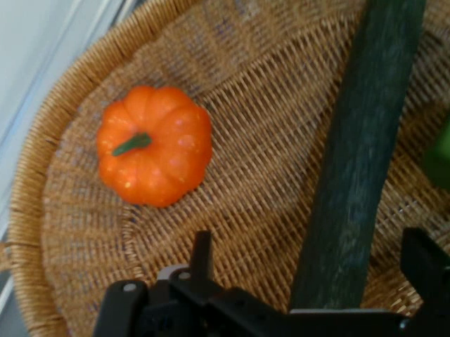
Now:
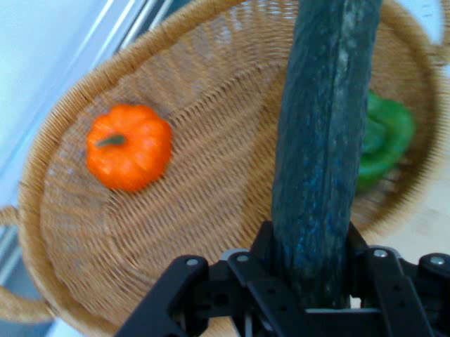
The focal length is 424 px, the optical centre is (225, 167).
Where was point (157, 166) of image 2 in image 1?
[196, 172]
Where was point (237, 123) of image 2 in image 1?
[299, 106]
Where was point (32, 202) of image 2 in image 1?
[28, 232]
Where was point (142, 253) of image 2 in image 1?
hidden
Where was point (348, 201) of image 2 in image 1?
moved
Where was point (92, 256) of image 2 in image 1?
hidden
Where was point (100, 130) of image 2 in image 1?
[116, 126]
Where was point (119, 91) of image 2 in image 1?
[136, 67]
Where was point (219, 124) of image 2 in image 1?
[273, 107]
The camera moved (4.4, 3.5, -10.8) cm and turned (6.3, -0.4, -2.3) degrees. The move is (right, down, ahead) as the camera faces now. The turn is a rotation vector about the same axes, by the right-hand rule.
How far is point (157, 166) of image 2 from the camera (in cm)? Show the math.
In image 1: (196, 172)
Lens distortion: small
Corrected for the turn = (196, 172) rotated by (-6.3, 0.4, 2.3) degrees = (198, 218)
Disparity in y = 218 − 166 = 52 px
Pixels from centre = 218 − 167 = 51 px
Depth = (focal length × move down − pixels from centre × move ahead) ÷ disparity = (424 × 3.5 − 51 × (-10.8)) ÷ 52 = (1484 − (-550.8)) ÷ 52 = 2034.8 ÷ 52 = 39.1 cm
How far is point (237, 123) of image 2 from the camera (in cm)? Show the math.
In image 1: (299, 106)
Lens distortion: small
Corrected for the turn = (299, 106) rotated by (-6.3, 0.4, 2.3) degrees = (303, 156)
Disparity in x = 303 − 237 = 66 px
Pixels from centre = 303 − 225 = 78 px
Depth = (focal length × move right − pixels from centre × move ahead) ÷ disparity = (424 × 4.4 − 78 × (-10.8)) ÷ 66 = (1865.6 − (-842.4)) ÷ 66 = 2708 ÷ 66 = 41.0 cm
